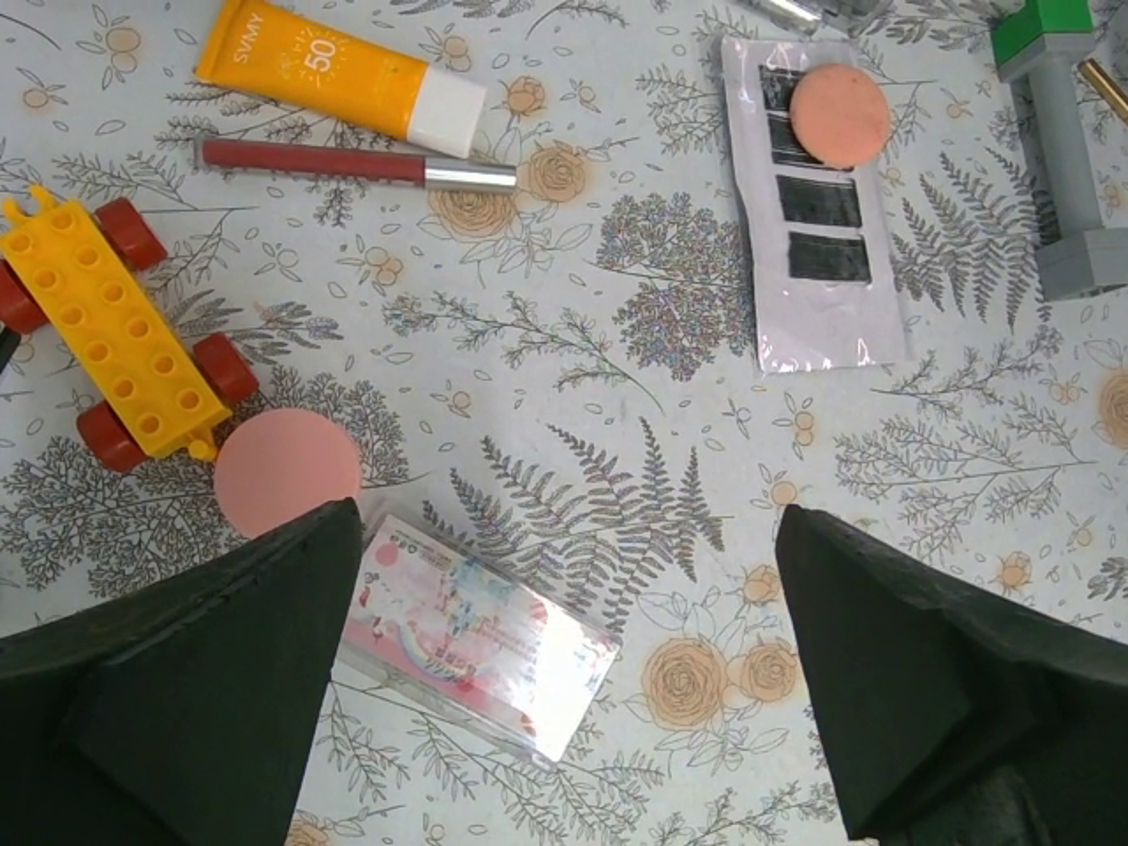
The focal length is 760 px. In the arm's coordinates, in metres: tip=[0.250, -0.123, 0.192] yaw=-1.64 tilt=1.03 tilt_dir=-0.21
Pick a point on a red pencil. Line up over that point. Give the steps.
Red pencil: at (356, 163)
Where the gripper would land: (475, 533)
Error right in the image ≈ -0.055 m
Error up in the image ≈ 0.155 m
Image right, in the arm's axes = (cos(yaw), sin(yaw)) = (cos(-1.64), sin(-1.64)) = (-0.069, -0.998)
Image up, in the arm's axes = (-sin(yaw), cos(yaw)) = (0.998, -0.069)
Move = error right × image right + error up × image up = -0.055 × (-0.069, -0.998) + 0.155 × (0.998, -0.069) = (0.158, 0.044) m
Target = tip + move = (0.250, -0.123) + (0.158, 0.044) = (0.408, -0.079) m
Distance to move = √(0.158² + 0.044²) = 0.164 m
Lined up to begin with (within 0.02 m)? 0.164 ≥ 0.02, so no
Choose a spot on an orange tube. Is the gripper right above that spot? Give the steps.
Orange tube: at (339, 71)
Where the gripper would land: (475, 533)
Error right in the image ≈ -0.063 m
Error up in the image ≈ 0.190 m
Image right, in the arm's axes = (cos(yaw), sin(yaw)) = (cos(-1.64), sin(-1.64)) = (-0.069, -0.998)
Image up, in the arm's axes = (-sin(yaw), cos(yaw)) = (0.998, -0.069)
Move = error right × image right + error up × image up = -0.063 × (-0.069, -0.998) + 0.190 × (0.998, -0.069) = (0.194, 0.050) m
Target = tip + move = (0.250, -0.123) + (0.194, 0.050) = (0.444, -0.073) m
Distance to move = √(0.194² + 0.050²) = 0.200 m
Lined up (within 0.02 m)? 0.200 ≥ 0.02, so no
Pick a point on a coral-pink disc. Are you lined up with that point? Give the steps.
Coral-pink disc: at (288, 471)
Where the gripper would land: (475, 533)
Error right in the image ≈ -0.075 m
Error up in the image ≈ 0.023 m
Image right, in the arm's axes = (cos(yaw), sin(yaw)) = (cos(-1.64), sin(-1.64)) = (-0.069, -0.998)
Image up, in the arm's axes = (-sin(yaw), cos(yaw)) = (0.998, -0.069)
Move = error right × image right + error up × image up = -0.075 × (-0.069, -0.998) + 0.023 × (0.998, -0.069) = (0.028, 0.073) m
Target = tip + move = (0.250, -0.123) + (0.028, 0.073) = (0.278, -0.050) m
Distance to move = √(0.028² + 0.073²) = 0.078 m
Lined up (within 0.02 m)? 0.078 ≥ 0.02, so no
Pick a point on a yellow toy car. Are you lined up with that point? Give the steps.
Yellow toy car: at (118, 342)
Where the gripper would land: (475, 533)
Error right in the image ≈ -0.134 m
Error up in the image ≈ 0.068 m
Image right, in the arm's axes = (cos(yaw), sin(yaw)) = (cos(-1.64), sin(-1.64)) = (-0.069, -0.998)
Image up, in the arm's axes = (-sin(yaw), cos(yaw)) = (0.998, -0.069)
Move = error right × image right + error up × image up = -0.134 × (-0.069, -0.998) + 0.068 × (0.998, -0.069) = (0.077, 0.129) m
Target = tip + move = (0.250, -0.123) + (0.077, 0.129) = (0.327, 0.006) m
Distance to move = √(0.077² + 0.129²) = 0.150 m
Lined up (within 0.02 m)? 0.150 ≥ 0.02, so no
